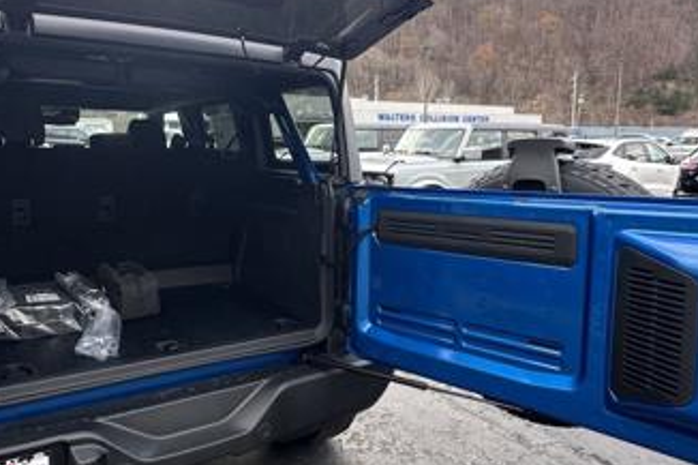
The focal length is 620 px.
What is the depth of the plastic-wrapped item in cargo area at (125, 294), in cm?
303.7
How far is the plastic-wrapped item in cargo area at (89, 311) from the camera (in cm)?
261.5
